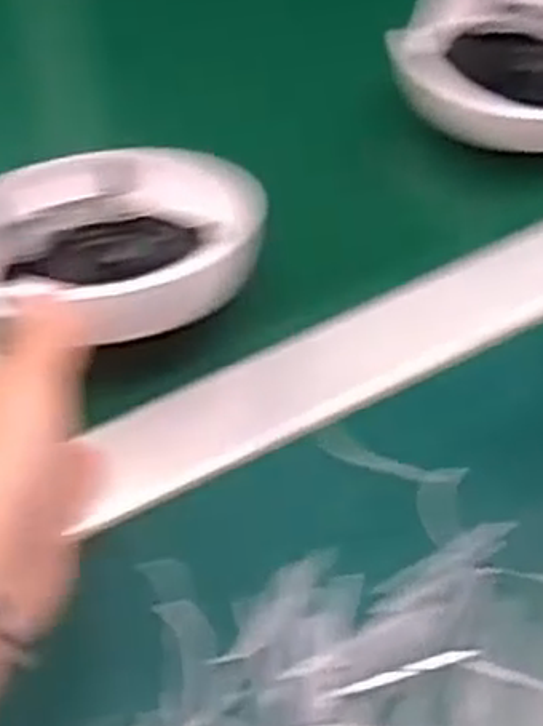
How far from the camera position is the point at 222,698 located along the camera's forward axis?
36.9cm

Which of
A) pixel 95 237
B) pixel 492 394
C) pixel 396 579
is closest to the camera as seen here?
pixel 396 579

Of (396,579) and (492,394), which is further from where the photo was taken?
(492,394)

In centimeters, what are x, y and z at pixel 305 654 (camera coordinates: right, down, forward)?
(1.2, 9.9, 37.9)

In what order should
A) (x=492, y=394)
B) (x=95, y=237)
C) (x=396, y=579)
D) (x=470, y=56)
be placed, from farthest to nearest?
(x=470, y=56)
(x=95, y=237)
(x=492, y=394)
(x=396, y=579)

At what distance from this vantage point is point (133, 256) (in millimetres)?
485

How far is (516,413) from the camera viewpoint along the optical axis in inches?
17.28

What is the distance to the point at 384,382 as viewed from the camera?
442mm

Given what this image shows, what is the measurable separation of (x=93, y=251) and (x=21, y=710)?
197 mm

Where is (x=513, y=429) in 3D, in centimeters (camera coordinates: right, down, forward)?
(9.5, 2.6, 43.8)

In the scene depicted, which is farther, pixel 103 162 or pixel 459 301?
pixel 103 162

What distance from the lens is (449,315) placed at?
45.0 centimetres

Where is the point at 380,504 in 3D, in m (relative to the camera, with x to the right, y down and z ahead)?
(0.041, 0.053, 0.421)

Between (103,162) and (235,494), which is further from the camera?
(103,162)

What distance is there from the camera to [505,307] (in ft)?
1.465

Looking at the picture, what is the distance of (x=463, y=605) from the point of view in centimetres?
38.9

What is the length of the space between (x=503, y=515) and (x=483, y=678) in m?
0.073

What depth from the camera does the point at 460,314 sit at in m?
0.449

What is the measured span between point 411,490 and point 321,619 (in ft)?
0.215

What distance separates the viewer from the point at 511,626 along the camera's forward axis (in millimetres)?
386

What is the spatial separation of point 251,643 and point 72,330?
0.399 ft

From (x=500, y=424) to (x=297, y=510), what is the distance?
88 millimetres

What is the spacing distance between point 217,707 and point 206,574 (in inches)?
1.91
